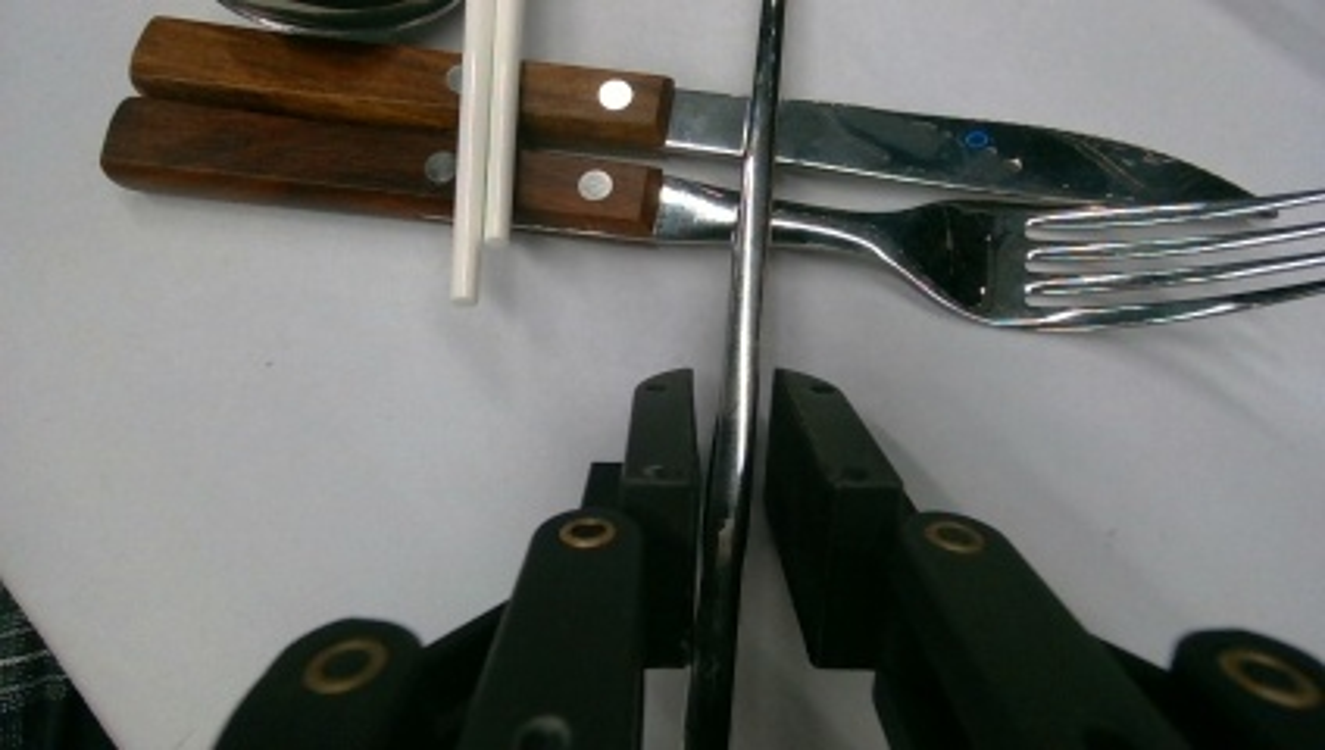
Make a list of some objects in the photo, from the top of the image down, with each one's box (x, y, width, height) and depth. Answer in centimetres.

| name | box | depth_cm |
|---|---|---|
| white chopstick | [450, 0, 47, 306] | 10.8 |
| white chopstick | [484, 0, 41, 247] | 11.4 |
| knife with wooden handle | [131, 19, 1116, 181] | 11.7 |
| fork with wooden handle | [103, 100, 1222, 231] | 11.4 |

